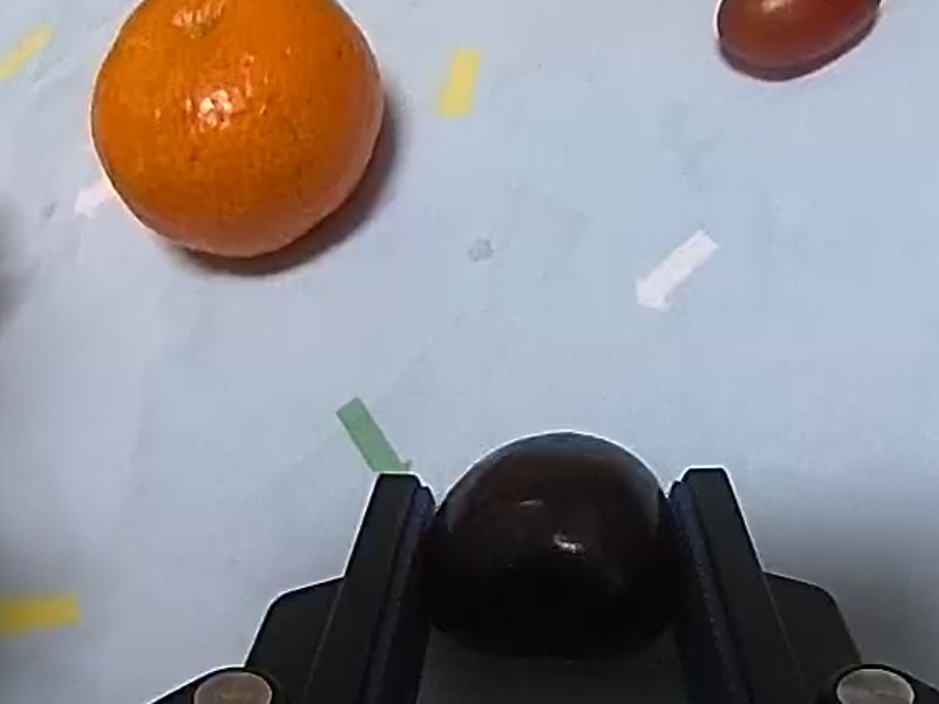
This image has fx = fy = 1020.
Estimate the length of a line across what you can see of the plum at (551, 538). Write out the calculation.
Actual size: about 2.5 cm
Edges: (547, 656), (555, 433)
Size in pixels = sqrt((555 - 547)^2 + (656 - 433)^2) = 223 px
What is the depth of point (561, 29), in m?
0.174
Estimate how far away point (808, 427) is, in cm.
13.3
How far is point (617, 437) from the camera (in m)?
0.136
